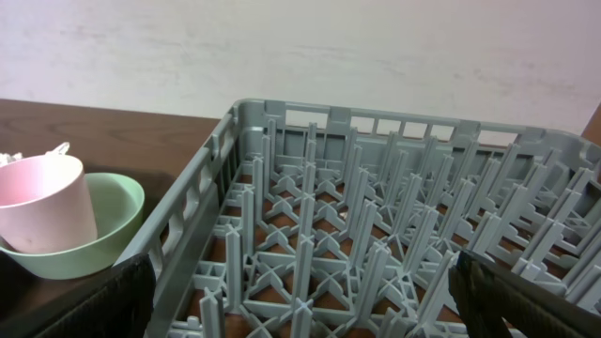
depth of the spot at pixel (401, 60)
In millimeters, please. Roughly 546 millimeters
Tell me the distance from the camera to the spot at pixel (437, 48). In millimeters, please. Roughly 532 millimeters
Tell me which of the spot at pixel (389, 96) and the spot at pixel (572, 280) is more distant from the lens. The spot at pixel (389, 96)
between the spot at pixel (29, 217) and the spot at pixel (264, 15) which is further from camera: The spot at pixel (264, 15)
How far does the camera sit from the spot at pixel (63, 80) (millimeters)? Roughly 603 millimeters
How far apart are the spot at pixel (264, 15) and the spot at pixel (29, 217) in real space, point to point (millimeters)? Roughly 446 millimeters
